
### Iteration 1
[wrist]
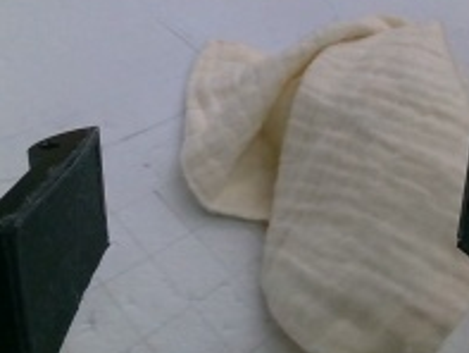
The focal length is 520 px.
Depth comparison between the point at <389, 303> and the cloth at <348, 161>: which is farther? the cloth at <348, 161>
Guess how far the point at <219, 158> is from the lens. 21.2 centimetres
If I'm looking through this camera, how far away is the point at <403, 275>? 14.8 centimetres
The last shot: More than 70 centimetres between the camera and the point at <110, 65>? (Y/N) N

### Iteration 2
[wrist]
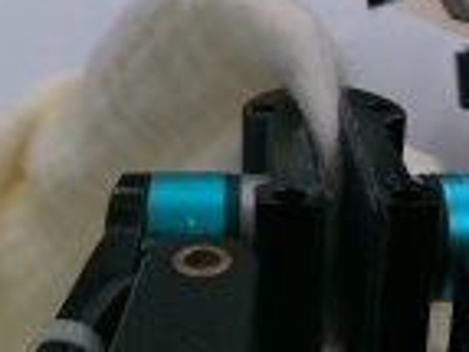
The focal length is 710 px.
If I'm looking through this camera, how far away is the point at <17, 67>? 30.0 centimetres
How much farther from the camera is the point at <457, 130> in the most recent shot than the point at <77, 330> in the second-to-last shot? 18.6 centimetres
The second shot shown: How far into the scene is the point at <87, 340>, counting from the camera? 6.8 centimetres
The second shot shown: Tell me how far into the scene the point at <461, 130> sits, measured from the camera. 34.9 centimetres
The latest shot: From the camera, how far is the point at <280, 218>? 8.0 centimetres
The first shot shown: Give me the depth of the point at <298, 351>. 17.2 centimetres
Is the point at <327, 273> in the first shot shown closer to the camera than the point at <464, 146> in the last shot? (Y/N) Y
